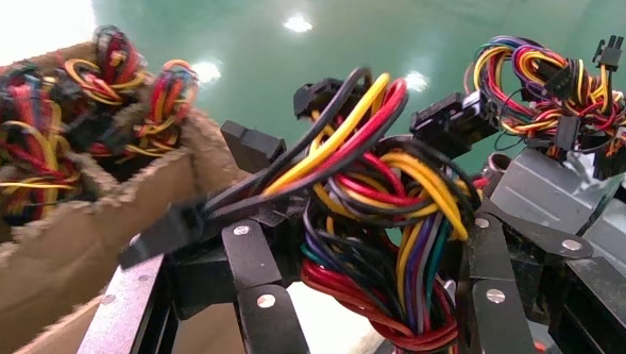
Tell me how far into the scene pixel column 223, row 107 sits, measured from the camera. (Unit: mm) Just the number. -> 1762
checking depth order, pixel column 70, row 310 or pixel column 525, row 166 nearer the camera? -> pixel column 525, row 166
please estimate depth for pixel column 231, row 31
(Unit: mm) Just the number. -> 2116
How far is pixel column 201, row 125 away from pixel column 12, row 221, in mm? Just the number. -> 162
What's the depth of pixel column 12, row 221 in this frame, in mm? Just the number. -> 384
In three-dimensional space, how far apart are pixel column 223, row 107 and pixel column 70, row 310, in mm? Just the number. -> 1429
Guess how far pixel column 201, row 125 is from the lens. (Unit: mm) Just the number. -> 403
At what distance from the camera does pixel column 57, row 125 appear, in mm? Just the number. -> 377
